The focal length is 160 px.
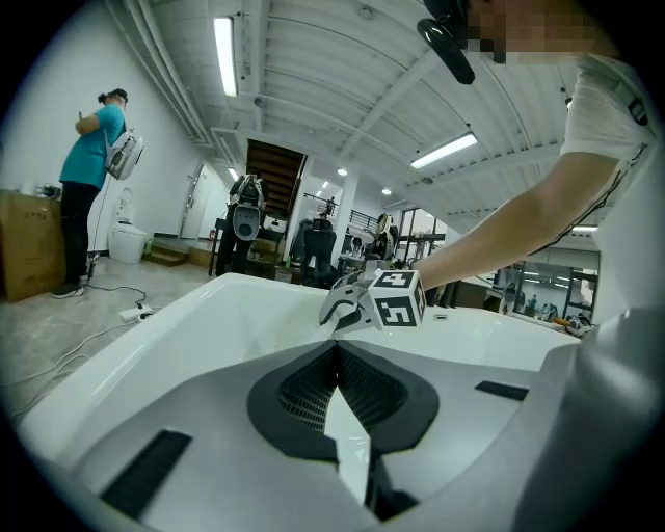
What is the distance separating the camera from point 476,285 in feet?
3.974

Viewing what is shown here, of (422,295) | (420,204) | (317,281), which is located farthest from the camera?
(420,204)

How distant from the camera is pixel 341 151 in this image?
8.706 feet

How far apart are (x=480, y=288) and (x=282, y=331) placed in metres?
1.707

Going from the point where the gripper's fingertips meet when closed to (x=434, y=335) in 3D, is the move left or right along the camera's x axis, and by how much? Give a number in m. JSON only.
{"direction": "right", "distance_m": 0.385}

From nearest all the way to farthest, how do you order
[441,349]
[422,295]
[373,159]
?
[422,295] < [441,349] < [373,159]

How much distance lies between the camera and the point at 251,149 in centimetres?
270.7

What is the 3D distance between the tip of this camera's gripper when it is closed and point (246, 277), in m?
0.315

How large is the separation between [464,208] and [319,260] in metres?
4.048

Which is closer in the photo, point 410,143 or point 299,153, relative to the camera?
point 410,143

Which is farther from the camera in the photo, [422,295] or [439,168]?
[439,168]

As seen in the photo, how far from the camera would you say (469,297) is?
1257 mm

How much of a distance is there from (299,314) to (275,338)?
8.4 centimetres

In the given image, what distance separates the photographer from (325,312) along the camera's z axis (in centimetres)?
30.2

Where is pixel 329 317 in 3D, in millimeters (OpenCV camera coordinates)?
(-11, 104, 306)

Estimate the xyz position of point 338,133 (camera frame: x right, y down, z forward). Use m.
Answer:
(0.050, -2.332, 2.306)

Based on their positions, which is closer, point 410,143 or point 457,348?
point 457,348

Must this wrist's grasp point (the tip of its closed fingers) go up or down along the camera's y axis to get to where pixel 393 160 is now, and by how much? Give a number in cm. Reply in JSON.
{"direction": "up", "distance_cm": 213.1}

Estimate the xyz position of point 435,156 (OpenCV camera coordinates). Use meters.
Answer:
(1.483, -1.615, 1.822)

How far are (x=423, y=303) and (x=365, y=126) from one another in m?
2.684

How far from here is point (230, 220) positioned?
163.8cm

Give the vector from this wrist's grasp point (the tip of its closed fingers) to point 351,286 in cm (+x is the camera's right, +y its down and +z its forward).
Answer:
(2.1, -1.7, 16.3)

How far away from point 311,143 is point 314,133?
0.666 ft

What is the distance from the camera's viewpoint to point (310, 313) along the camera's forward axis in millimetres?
372

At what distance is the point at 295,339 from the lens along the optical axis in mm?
362

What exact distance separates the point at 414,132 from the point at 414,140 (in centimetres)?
18.1

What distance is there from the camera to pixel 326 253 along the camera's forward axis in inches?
81.61
